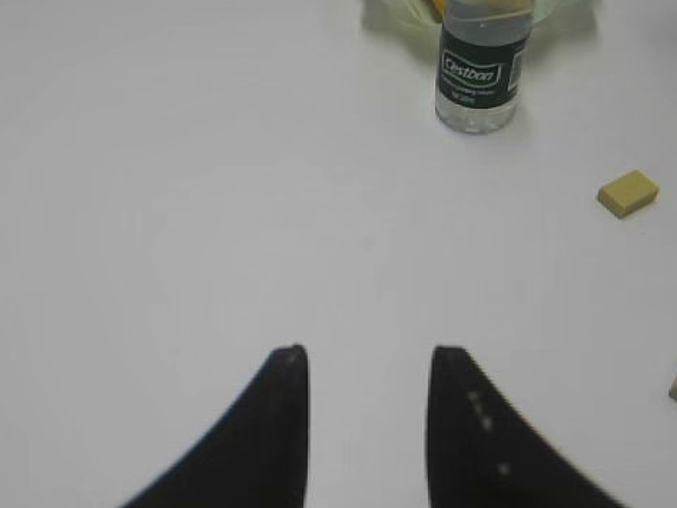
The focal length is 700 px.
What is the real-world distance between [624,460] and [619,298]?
0.097 metres

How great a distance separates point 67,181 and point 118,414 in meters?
0.180

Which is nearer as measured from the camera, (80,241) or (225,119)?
(80,241)

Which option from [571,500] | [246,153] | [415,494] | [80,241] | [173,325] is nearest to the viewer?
[571,500]

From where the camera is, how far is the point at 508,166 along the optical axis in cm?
47.6

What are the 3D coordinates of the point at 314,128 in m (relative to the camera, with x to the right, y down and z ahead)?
(-0.018, -0.091, 0.505)

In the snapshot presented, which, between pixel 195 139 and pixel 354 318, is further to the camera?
pixel 195 139

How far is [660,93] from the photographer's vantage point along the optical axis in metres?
0.520

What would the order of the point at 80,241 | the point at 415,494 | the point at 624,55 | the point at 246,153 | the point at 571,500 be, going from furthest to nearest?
the point at 624,55 > the point at 246,153 > the point at 80,241 > the point at 415,494 > the point at 571,500

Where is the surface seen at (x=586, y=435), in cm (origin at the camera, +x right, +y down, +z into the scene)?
(12.5, 9.1, 36.2)

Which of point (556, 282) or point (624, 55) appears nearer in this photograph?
point (556, 282)

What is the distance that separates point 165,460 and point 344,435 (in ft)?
0.293

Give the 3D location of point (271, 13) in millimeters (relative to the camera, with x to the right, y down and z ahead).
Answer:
(-58, -206, 595)

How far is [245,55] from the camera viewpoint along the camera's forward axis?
1.835ft

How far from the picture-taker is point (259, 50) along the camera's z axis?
1.847 feet

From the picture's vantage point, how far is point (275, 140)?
497 mm

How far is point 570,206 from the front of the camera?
45.3 cm

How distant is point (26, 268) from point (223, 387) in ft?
0.496

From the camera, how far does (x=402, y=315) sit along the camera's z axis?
1.333 feet

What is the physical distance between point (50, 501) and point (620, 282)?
1.072 ft

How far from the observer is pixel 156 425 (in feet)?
1.215

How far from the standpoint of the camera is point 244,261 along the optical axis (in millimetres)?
433

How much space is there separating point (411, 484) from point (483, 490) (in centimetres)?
28.3
